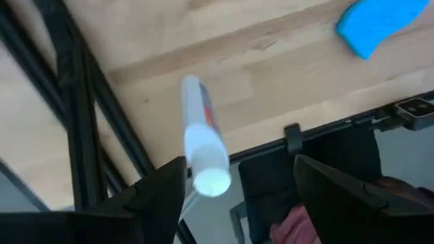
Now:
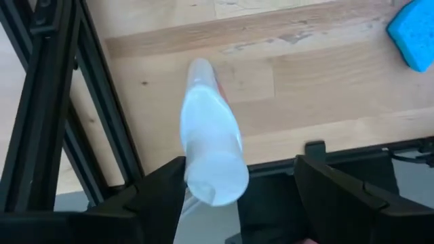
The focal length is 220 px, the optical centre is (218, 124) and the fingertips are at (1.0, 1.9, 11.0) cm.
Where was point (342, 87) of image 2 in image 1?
[307, 78]
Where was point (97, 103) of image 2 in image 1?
[112, 124]
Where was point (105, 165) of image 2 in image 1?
[123, 169]
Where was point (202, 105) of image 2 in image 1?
[197, 135]
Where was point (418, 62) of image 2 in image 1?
[362, 52]
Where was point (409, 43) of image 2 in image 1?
[353, 39]
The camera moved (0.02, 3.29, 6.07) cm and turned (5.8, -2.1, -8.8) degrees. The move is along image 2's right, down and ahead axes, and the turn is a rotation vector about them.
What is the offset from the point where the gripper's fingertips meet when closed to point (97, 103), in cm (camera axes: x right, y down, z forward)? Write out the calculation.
Same point in image 1: (112, 124)
Lens distortion: small
With the camera's turn undone = (112, 124) rotated by (-5.8, 2.1, 8.8) degrees = (121, 131)
Shift in y = 131 - 103 = 28 px
Pixels from centre = 131 - 124 = 7 px
Depth = (focal length * move down - pixels from centre * move ahead) / shift = (220 * 3.29 - 7 * 6.07) / 28 = (723.8 - 42.49) / 28 = 681.31 / 28 = 24.3 cm
Right of the camera ≈ -13.5 cm
Down from the camera ≈ -2.3 cm
Offset = (right, down, depth) - fingertips = (-13.5, -2.3, 24.3) - (1.0, 1.9, 11.0) = (-14.5, -4.2, 13.3) cm
Would the fingertips close on that exact spot? no
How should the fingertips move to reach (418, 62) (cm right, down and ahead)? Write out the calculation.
Same point in image 1: (362, 52)
Lens distortion: small
With the camera's turn undone = (362, 52) rotated by (-5.8, 2.1, 8.8) degrees = (378, 98)
Shift in x = 378 - 418 = -40 px
Pixels from centre = 378 - 218 = 160 px
Depth = (focal length * move right - pixels from centre * move ahead) / shift = (220 * 0.02 - 160 * 6.07) / (-40) = (4.4 - 971.2) / (-40) = -966.8 / (-40) = 24.2 cm
Right of the camera ≈ 22.2 cm
Down from the camera ≈ -6.9 cm
Offset = (right, down, depth) - fingertips = (22.2, -6.9, 24.2) - (1.0, 1.9, 11.0) = (21.2, -8.8, 13.2) cm
Would the fingertips close on that exact spot? no
